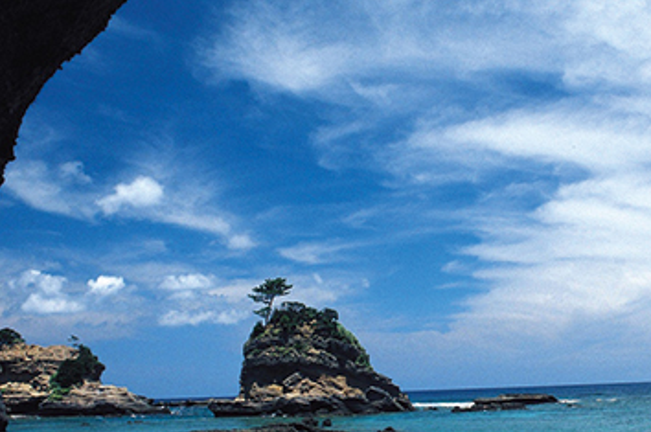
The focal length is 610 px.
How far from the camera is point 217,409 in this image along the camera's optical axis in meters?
83.3

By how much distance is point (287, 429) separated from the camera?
4486cm

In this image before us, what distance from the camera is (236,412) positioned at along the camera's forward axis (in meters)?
79.3

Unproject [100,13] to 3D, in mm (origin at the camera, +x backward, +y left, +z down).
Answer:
(-8618, 2666, -2509)

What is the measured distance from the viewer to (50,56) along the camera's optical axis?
27.4ft

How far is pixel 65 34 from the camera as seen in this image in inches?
327

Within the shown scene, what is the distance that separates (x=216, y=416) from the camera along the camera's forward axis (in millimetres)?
82927

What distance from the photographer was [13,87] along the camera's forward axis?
8.11 m

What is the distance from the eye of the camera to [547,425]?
169 feet

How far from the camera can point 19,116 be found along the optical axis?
8.60m
